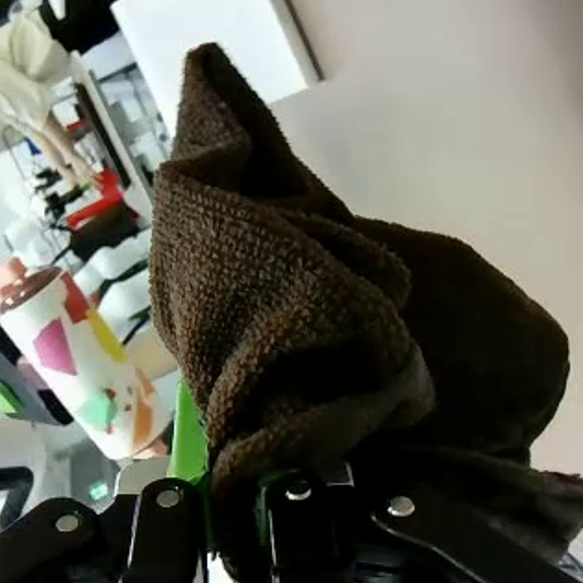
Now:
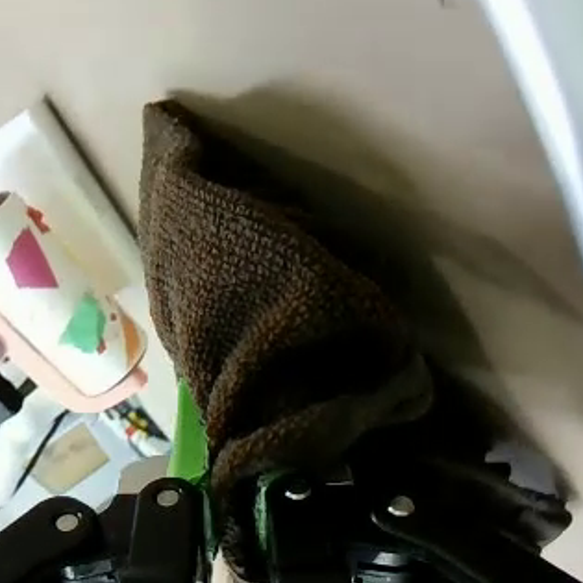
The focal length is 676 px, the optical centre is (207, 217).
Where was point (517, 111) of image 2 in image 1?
out of view
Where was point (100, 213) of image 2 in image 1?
[284, 27]
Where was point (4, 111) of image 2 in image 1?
out of view
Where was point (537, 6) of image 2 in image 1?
out of view
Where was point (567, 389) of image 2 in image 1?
out of view
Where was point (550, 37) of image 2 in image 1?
out of view
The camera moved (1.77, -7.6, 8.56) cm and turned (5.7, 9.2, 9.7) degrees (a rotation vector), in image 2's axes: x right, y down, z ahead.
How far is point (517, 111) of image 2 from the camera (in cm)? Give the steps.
In image 1: out of view, so can't triangulate
Depth ≈ 10.0 cm
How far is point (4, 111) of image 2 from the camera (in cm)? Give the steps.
In image 1: out of view, so can't triangulate
Depth ≈ 43.3 cm
